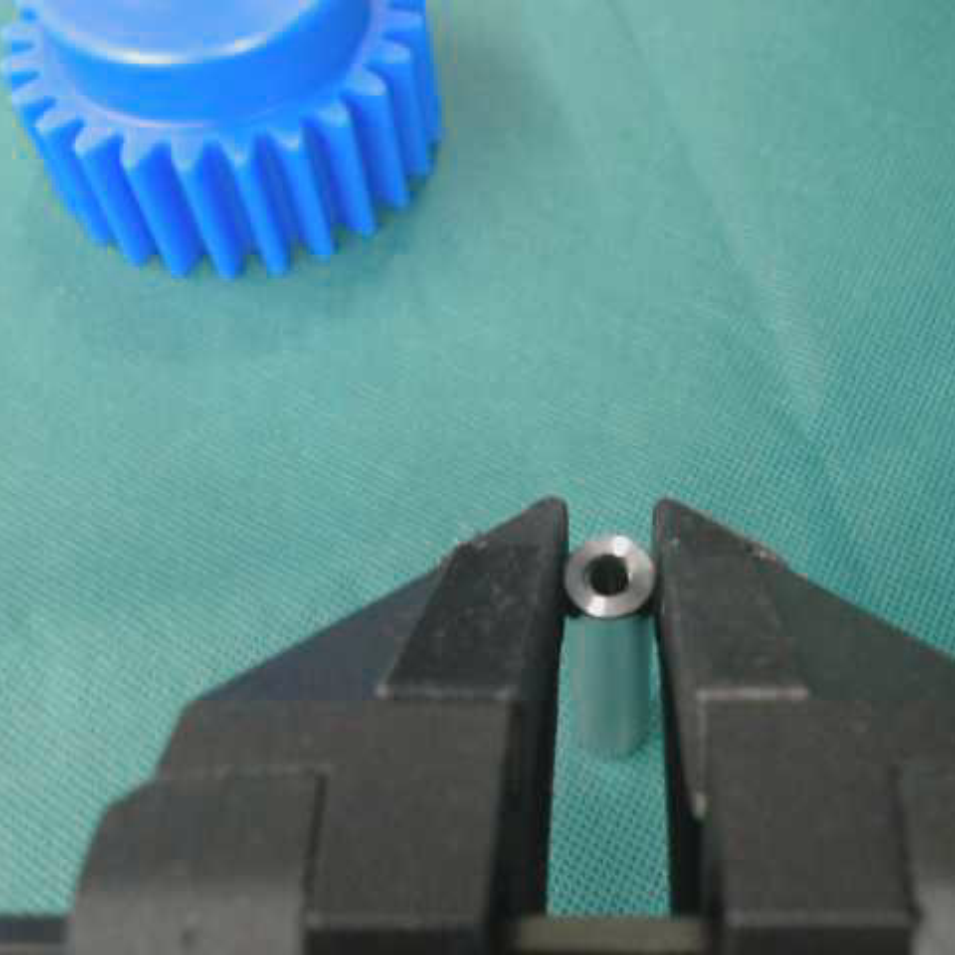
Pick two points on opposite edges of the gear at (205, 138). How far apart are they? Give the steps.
Actual span ≈ 7.6 cm
Edges: (32, 138), (438, 138)
Span in the image = 438 - 32 = 406 px
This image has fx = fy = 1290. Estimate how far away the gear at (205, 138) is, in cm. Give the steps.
Distance from the camera = focal length · actual span / span in the image = 1290 · 7.6 / 406 = 24.1 cm
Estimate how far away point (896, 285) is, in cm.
24.7
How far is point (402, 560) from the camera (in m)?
0.217
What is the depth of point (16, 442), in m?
0.229
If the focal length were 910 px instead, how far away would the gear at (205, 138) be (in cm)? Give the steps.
Distance from the camera = focal length · actual span / span in the image = 910 · 7.6 / 406 = 17.0 cm
